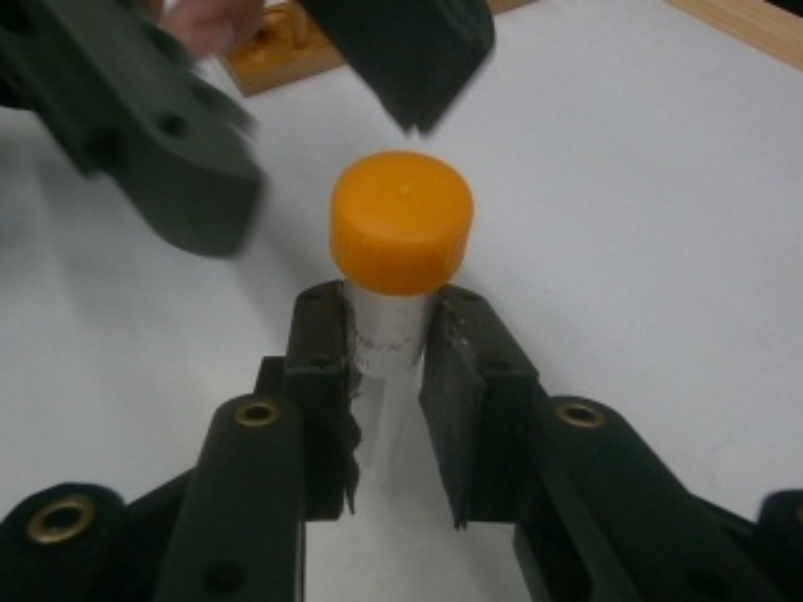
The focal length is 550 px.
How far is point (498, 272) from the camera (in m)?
0.250
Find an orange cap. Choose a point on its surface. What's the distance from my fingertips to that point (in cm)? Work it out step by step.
Where the fingertips would meet: pixel (376, 332), depth: about 11.2 cm
Orange cap: pixel (402, 206), depth: about 6.2 cm
Ahead = object depth - fingertip depth = 6.2 - 11.2 = -5.0 cm
Right of the fingertips: about -0.1 cm
Down from the fingertips: about -1.7 cm
Total distance = sqrt(ahead^2 + right^2 + down^2) = sqrt((-5.0)^2 + (-0.1)^2 + (-1.7)^2) = 5.3 cm
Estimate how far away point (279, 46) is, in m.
0.343
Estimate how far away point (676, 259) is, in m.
0.250
